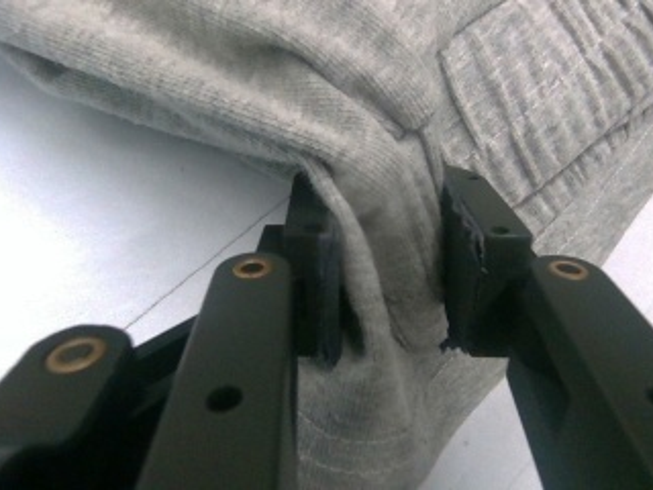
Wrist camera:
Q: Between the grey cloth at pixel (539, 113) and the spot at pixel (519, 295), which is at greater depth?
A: The grey cloth at pixel (539, 113)
